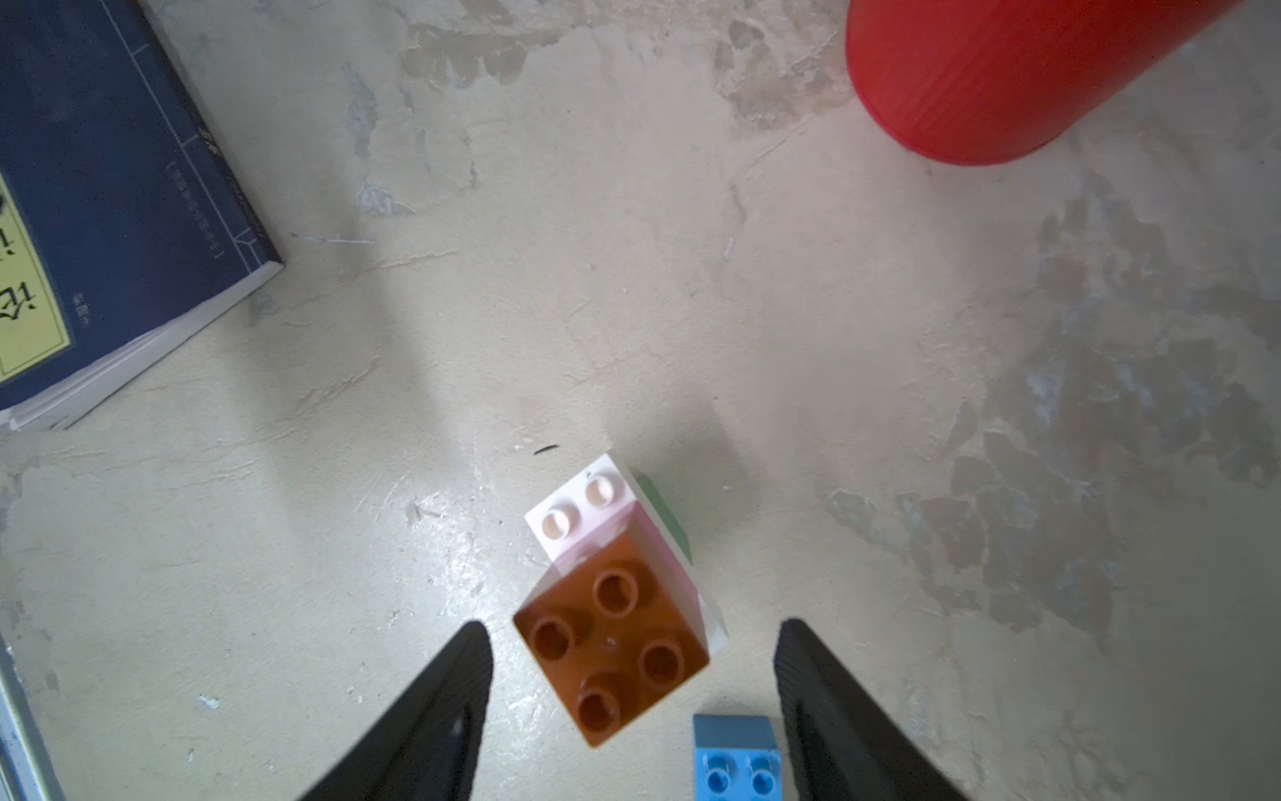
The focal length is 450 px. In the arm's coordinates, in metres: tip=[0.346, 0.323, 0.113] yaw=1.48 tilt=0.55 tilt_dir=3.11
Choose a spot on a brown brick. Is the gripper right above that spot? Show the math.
Brown brick: pixel (612, 651)
Going straight down, the gripper lands at: (636, 653)
Gap right in the picture ~ -0.005 m
Gap up in the picture ~ 0.001 m
Picture right, in the arm's axes = (cos(yaw), sin(yaw)) = (cos(1.48), sin(1.48)) = (0.091, 0.996)
Picture up, in the arm's axes = (-sin(yaw), cos(yaw)) = (-0.996, 0.091)
Move = gap right * picture right + gap up * picture up = -0.005 * (0.091, 0.996) + 0.001 * (-0.996, 0.091) = (-0.001, -0.005) m
Target = tip + move = (0.346, 0.323) + (-0.001, -0.005) = (0.345, 0.318) m
Distance to move = sqrt((-0.001)**2 + (-0.005)**2) = 0.005 m
Lined up (within 0.02 m)? 0.005 < 0.02, so yes
